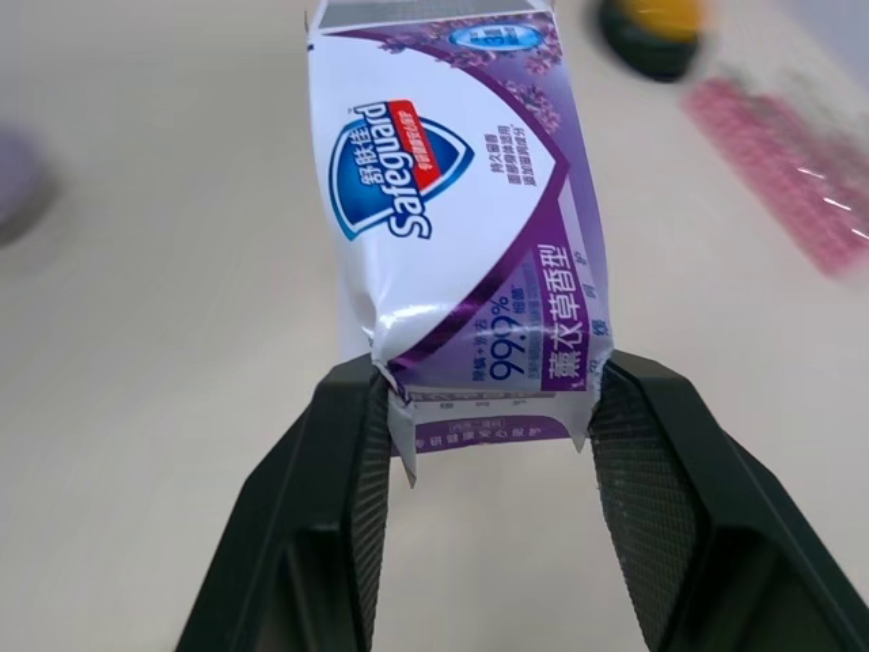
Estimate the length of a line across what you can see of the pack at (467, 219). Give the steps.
Physical size ≈ 4.7 cm
Endpoints: (338, 248), (593, 191)
Size in the image = √((593 − 338)² + (248 − 191)²) = 261 px
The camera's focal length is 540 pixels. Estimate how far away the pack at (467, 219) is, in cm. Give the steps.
Distance from the camera = focal length × physical size ÷ size in the image = 540 × 4.7 ÷ 261 = 9.7 cm
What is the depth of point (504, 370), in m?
0.08
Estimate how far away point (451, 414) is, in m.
0.09
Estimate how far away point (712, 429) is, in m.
0.07
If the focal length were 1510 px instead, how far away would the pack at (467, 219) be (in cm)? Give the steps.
Distance from the camera = focal length × physical size ÷ size in the image = 1510 × 4.7 ÷ 261 = 27.2 cm
